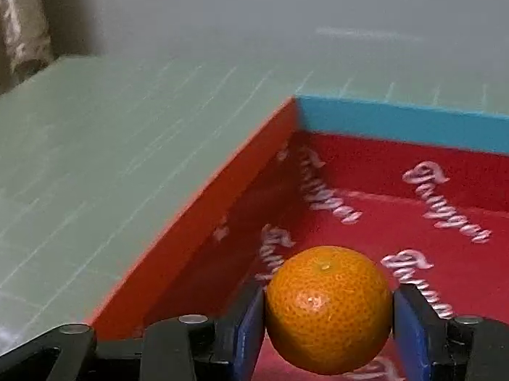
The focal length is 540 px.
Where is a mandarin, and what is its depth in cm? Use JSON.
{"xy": [328, 308], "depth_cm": 12.8}
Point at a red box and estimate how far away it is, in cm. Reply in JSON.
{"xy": [483, 130], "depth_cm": 25.6}
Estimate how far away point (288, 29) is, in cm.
51.0
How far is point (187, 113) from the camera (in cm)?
39.9
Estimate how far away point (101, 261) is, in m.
0.250
